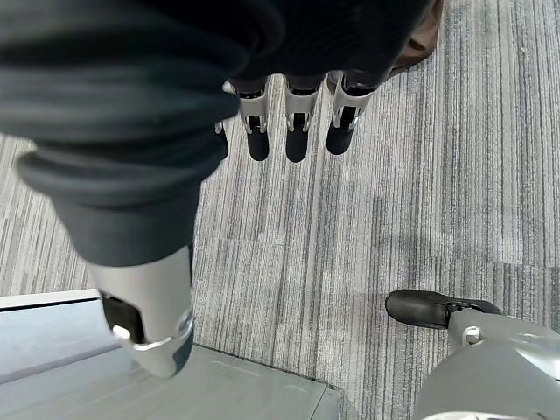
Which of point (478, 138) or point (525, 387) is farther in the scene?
point (478, 138)

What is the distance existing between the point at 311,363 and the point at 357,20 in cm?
66.9

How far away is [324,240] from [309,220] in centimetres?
5.8

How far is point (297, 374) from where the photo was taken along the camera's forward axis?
62.2 centimetres

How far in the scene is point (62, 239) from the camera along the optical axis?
3.256 ft

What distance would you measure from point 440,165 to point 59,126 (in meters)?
0.67

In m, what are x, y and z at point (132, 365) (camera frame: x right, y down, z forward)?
(-0.277, 0.295, 0.576)

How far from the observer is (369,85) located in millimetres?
109

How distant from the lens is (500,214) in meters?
0.53

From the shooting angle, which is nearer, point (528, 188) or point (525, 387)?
point (525, 387)

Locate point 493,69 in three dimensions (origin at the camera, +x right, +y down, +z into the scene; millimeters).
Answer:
(470, -317, 565)

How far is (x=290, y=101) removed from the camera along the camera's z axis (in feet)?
0.48

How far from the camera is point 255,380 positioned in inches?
22.85

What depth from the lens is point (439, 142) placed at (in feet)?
1.92

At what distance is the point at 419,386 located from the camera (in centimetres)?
54.4

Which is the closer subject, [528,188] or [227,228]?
[528,188]

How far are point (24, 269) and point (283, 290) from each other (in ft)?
3.47

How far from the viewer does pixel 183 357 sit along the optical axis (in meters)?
0.09

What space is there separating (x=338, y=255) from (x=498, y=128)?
0.41 meters

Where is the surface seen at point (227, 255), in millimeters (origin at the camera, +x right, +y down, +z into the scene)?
(-102, 87, 735)
